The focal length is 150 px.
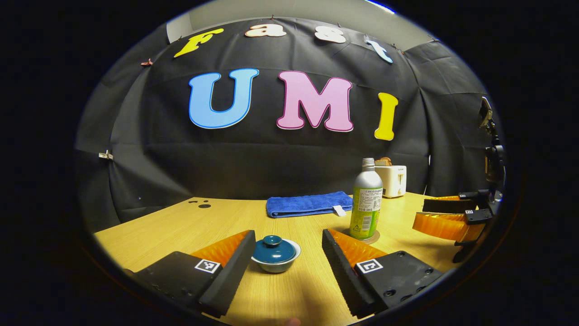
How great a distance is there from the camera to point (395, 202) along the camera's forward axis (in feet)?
1.455

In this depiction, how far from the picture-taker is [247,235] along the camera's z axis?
0.404 feet

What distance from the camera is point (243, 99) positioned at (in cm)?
51.3

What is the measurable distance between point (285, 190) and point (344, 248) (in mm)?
509

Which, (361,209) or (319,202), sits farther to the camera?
(319,202)

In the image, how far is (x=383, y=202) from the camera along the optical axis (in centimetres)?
46.3

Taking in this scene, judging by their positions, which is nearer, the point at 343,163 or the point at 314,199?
the point at 314,199

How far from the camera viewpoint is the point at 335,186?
618 millimetres

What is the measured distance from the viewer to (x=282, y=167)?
58.0 centimetres

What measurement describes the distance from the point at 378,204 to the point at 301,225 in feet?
0.670

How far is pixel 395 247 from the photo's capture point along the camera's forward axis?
172 millimetres

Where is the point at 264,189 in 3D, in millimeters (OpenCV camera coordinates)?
(-100, 100, 591)

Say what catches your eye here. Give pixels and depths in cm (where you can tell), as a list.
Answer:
- pale wall (289, 10)
- folded blue towel (309, 203): 46.4 cm

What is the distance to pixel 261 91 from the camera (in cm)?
51.9

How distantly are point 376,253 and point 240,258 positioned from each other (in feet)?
0.341

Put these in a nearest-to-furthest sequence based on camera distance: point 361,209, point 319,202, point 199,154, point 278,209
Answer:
point 361,209, point 278,209, point 319,202, point 199,154

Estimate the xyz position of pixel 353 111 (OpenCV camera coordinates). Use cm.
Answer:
(29.4, -29.4, 56.4)

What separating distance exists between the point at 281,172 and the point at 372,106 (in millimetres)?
568
